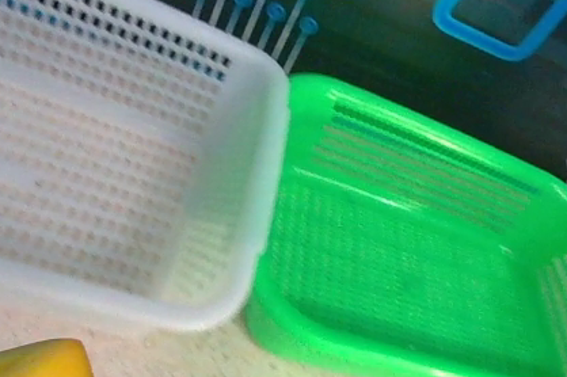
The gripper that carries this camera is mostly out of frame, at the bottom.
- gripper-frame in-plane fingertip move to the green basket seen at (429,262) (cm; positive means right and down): +7.8, +24.3
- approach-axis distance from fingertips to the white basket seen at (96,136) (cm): 33.1
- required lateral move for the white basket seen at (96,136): left
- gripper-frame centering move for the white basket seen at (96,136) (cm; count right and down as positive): -21.1, +9.5
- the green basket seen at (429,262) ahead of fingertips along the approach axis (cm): 36.5
